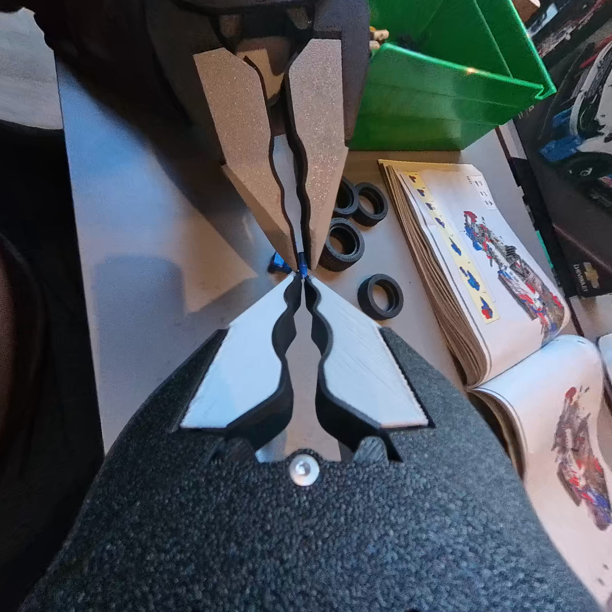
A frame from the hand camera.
- Camera distance of the spot at [544, 245], in cm?
- I'd estimate 42.5 cm.
- Now find how far the spot at [388, 53] is from the spot at [495, 331]. Use cm.
- That's roughly 24.8 cm.
- Say the depth of the spot at [221, 179]. Use cm.
- Roughly 21.0 cm from the viewpoint.
- Is the camera more than 40 cm away from the spot at [495, 331]? Answer yes or no.
- No.
- Quick one: the spot at [27, 174] nearer the lens than the spot at [388, 53]? Answer yes or no.
- No.
